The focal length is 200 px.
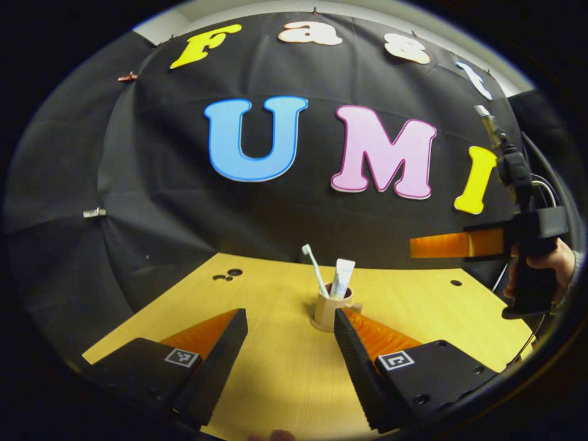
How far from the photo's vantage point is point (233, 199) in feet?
2.039

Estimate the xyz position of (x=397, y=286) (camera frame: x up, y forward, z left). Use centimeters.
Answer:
(-26.2, 58.8, -36.8)

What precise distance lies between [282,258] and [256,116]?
57.2cm

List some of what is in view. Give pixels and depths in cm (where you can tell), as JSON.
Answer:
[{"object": "white toothpaste tube", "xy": [342, 277], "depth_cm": 35.6}, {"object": "tan cup", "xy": [329, 310], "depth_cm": 37.4}, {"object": "white toothbrush", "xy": [314, 270]}, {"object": "wooden desktop", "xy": [282, 368], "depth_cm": 26.8}]

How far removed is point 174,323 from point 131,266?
0.441 m

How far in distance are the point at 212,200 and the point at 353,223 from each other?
0.483m

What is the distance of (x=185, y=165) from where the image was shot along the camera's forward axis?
569 mm

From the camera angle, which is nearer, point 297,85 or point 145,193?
point 297,85

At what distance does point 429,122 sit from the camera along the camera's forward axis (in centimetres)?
47.3

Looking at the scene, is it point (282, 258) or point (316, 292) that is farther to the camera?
point (282, 258)

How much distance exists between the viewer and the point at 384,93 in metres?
0.459

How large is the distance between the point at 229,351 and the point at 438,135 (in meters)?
0.798

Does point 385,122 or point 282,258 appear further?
point 282,258

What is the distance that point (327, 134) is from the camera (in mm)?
522

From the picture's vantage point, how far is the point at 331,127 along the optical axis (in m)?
0.513

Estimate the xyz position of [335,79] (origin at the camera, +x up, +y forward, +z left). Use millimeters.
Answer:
(506, 457, -132)

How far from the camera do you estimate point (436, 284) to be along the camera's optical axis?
575mm

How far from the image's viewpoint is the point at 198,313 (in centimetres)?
39.9
